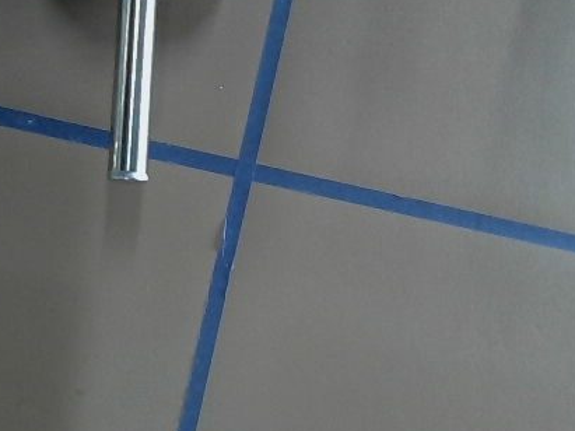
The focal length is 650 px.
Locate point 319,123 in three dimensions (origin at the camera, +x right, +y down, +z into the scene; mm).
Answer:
(18, -51, 361)

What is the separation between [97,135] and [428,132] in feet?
0.604

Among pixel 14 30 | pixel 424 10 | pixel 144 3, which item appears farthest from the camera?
pixel 424 10

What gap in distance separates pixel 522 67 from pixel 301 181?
142 mm

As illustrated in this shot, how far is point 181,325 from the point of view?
1.163 ft

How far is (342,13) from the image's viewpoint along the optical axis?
35.9 cm

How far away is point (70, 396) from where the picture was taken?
346 millimetres

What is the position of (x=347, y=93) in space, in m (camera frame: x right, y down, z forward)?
(0.033, -0.068, 0.363)

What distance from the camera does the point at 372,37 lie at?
0.363m

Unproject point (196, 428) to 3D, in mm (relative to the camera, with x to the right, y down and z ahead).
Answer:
(-51, 119, 360)

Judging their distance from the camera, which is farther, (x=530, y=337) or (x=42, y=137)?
(x=530, y=337)

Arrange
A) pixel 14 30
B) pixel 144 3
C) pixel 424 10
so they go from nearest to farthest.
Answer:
pixel 144 3
pixel 14 30
pixel 424 10

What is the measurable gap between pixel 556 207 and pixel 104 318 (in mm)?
264

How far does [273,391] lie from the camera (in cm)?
36.6

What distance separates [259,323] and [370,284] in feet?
0.217

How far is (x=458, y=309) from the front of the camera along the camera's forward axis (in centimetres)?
38.2

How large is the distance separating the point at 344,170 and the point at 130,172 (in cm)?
12.9

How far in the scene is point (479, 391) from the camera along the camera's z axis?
387mm

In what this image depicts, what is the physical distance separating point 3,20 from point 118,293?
0.518 ft

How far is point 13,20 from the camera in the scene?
0.329m

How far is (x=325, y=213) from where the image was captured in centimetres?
36.5

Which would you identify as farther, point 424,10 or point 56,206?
point 424,10

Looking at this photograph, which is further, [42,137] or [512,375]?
[512,375]
